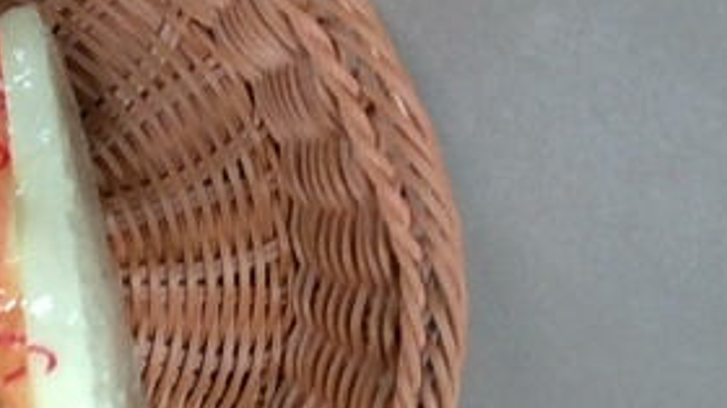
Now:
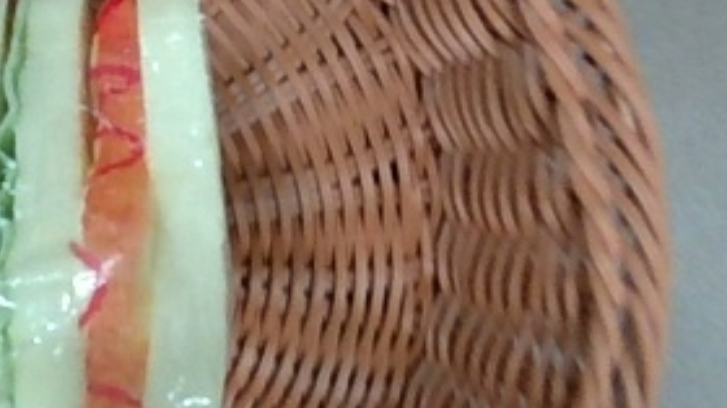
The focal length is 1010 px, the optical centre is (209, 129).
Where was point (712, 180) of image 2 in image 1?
[519, 134]
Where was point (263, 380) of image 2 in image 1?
[159, 363]
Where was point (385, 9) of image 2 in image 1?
[209, 31]
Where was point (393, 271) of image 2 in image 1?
[254, 253]
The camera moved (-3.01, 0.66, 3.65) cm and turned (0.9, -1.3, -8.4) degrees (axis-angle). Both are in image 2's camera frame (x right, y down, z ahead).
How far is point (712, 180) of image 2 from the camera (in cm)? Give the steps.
In image 1: (519, 134)
Lens distortion: small
Corrected for the turn = (519, 134) rotated by (-0.9, 1.3, 8.4) degrees = (539, 197)
Disparity in x = 539 − 712 = -173 px
Pixels from centre = 539 − 209 = 330 px
Depth = (focal length × move right − pixels from centre × move ahead) ÷ disparity = (1010 × (-3.01) − 330 × 3.65) ÷ (-173) = (-3040.1 − 1204.5) ÷ (-173) = -4244.6 ÷ (-173) = 24.5 cm
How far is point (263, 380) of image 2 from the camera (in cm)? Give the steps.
In image 1: (159, 363)
Lens distortion: small
Corrected for the turn = (159, 363) rotated by (-0.9, 1.3, 8.4) degrees = (147, 371)
Disparity in x = 147 − 263 = -116 px
Pixels from centre = 147 − 209 = -62 px
Depth = (focal length × move right − pixels from centre × move ahead) ÷ disparity = (1010 × (-3.01) − (-62) × 3.65) ÷ (-116) = (-3040.1 − (-226.3)) ÷ (-116) = -2813.8 ÷ (-116) = 24.3 cm
